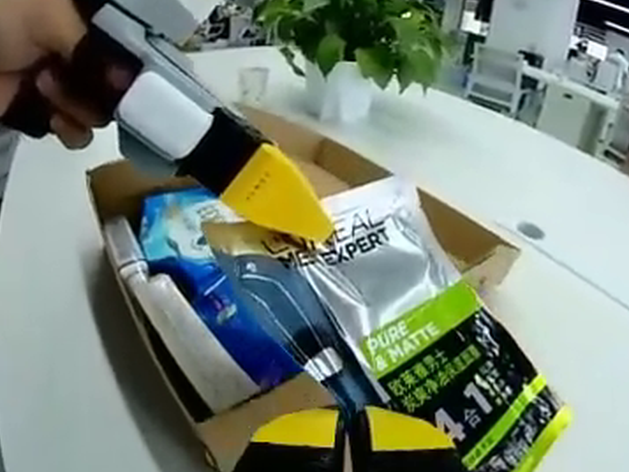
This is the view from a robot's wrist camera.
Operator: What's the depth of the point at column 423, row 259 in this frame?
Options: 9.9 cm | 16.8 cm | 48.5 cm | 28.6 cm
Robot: 16.8 cm
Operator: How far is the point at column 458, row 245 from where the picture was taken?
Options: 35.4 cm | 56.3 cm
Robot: 35.4 cm
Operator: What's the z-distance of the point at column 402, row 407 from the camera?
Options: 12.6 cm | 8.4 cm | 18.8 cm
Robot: 12.6 cm
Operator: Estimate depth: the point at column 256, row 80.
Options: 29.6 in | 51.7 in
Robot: 29.6 in
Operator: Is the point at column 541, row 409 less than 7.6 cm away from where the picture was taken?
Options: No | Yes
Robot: No
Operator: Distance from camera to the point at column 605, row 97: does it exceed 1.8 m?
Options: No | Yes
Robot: Yes
